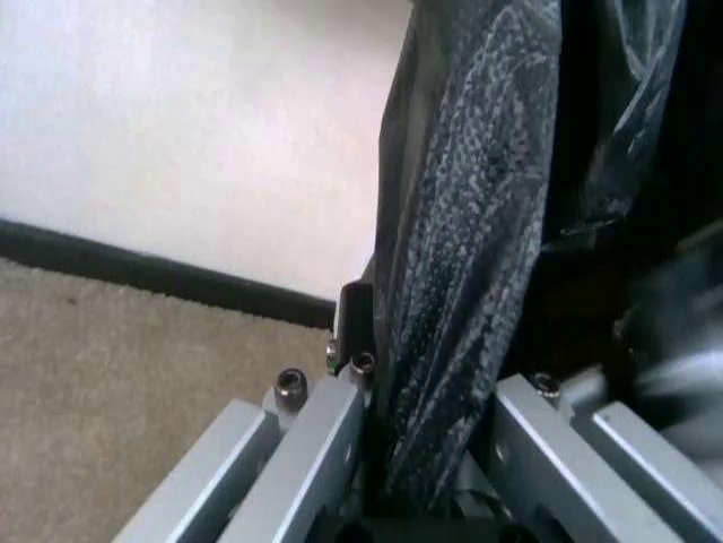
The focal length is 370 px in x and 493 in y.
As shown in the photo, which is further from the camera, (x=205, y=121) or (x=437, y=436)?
(x=205, y=121)

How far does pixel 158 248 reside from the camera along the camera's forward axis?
479 mm

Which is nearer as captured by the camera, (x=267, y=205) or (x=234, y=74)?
(x=234, y=74)

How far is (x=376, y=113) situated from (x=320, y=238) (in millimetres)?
158

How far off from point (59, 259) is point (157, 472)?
9.27 inches

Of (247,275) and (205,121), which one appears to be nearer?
(205,121)

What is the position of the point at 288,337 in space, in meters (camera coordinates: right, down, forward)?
(-0.113, 0.075, 0.592)

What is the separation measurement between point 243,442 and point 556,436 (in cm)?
6.2

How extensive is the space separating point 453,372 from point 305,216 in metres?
0.429

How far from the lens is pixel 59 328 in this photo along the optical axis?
16.96 inches

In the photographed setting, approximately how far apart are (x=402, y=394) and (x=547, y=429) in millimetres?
29

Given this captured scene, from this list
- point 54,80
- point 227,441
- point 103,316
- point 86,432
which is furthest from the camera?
point 103,316

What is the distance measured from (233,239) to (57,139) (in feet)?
0.647

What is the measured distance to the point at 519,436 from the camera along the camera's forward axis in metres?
0.074

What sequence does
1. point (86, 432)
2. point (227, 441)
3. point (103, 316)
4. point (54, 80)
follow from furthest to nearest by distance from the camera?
point (103, 316) > point (86, 432) > point (54, 80) > point (227, 441)

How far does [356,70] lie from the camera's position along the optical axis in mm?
383

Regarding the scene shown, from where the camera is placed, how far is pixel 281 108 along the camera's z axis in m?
0.394

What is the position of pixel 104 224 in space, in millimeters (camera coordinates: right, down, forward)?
(-308, -46, 439)

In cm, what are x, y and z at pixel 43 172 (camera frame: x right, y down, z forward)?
(-33.5, -8.2, 38.4)

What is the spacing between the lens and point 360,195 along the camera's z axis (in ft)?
1.584

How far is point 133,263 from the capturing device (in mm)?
477

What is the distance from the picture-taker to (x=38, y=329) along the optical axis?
0.419 meters

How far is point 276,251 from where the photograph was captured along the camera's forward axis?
518 mm
